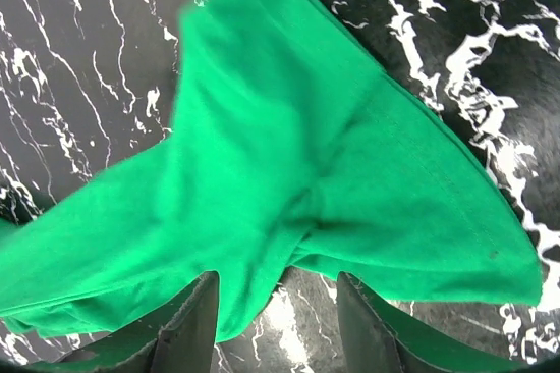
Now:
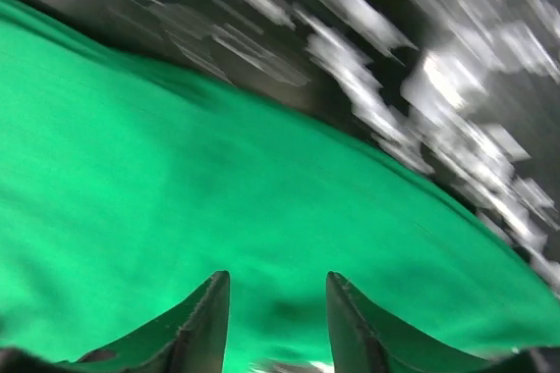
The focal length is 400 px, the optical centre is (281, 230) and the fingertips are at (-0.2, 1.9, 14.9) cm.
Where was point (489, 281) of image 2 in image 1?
[484, 224]
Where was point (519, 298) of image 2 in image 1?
[507, 245]
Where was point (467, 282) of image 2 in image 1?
[467, 223]
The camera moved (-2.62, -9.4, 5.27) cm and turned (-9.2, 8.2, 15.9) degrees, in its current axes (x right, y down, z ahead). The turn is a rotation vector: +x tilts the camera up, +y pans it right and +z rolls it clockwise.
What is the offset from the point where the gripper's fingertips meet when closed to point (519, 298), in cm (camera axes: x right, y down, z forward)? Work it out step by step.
In image 1: (507, 245)
Lens distortion: small
Corrected for the turn = (507, 245) rotated by (9.2, -8.2, -15.9) degrees = (428, 130)
Parallax in y = 130 − 298 = -168 px
Pixels from centre = 130 − 230 = -100 px
Depth = (focal length × move down − pixels from centre × move ahead) / parallax = (400 × (-9.4) − (-100) × 5.27) / (-168) = (-3760 − (-527)) / (-168) = -3233 / (-168) = 19.2 cm
Right of the camera ≈ 11.6 cm
Down from the camera ≈ 3.3 cm
From the fingertips = (right, down, depth) − fingertips = (11.6, 3.3, 19.2) − (-0.2, 1.9, 14.9) = (11.8, 1.4, 4.3) cm
Is that point where the fingertips would close? no
